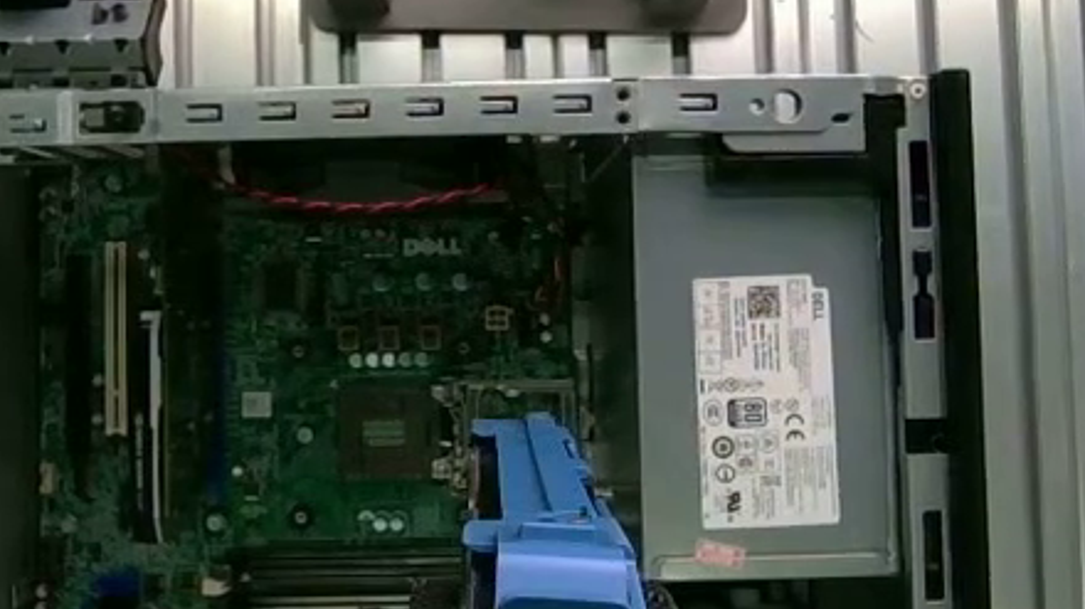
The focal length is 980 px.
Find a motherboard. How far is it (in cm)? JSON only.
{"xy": [272, 371], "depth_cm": 44.2}
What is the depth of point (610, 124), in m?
0.291
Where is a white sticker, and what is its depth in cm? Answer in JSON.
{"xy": [765, 343], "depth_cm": 30.3}
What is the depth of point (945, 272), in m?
0.292
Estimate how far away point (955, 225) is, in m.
0.290
